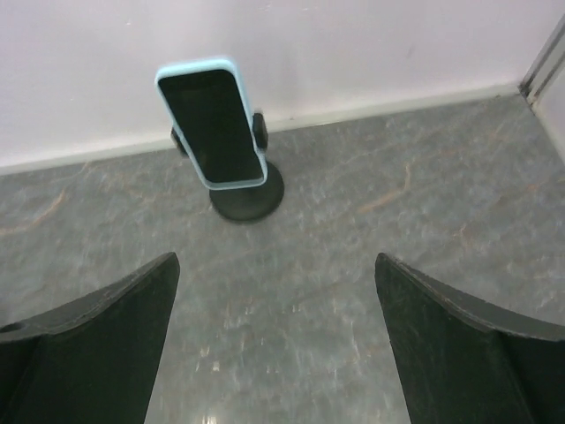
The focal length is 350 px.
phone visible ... True
